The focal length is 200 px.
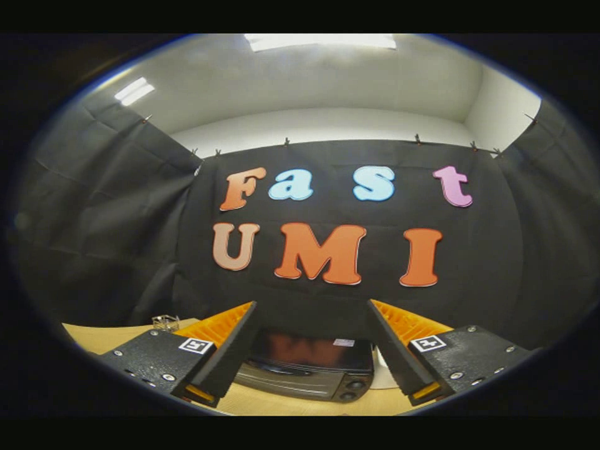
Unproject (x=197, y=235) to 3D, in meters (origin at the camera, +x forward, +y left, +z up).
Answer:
(1.177, 0.645, -0.068)

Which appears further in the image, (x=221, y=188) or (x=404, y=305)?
(x=221, y=188)

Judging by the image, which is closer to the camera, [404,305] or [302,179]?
[404,305]

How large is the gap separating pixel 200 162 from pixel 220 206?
57.2 centimetres

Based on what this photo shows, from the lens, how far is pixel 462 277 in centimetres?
66.4

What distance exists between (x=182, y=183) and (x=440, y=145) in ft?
5.489

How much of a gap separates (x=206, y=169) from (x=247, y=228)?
683 mm

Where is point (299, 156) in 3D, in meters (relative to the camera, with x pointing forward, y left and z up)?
(1.095, 0.006, 0.442)

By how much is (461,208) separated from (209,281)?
141.5cm

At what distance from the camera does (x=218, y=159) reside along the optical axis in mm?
1328

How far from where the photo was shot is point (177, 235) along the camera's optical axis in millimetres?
1218

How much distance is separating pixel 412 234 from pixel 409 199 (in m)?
0.189

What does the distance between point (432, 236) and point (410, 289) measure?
283 millimetres

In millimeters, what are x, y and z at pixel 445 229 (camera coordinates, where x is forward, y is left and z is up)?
(749, -645, -17)

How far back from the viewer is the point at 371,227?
856 millimetres

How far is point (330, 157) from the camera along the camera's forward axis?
1027 millimetres

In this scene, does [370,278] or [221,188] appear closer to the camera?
[370,278]

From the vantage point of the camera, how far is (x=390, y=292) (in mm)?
752

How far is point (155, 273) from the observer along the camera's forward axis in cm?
105.6

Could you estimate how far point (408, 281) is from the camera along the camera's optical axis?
74.1 centimetres

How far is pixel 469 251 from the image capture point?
26.91 inches
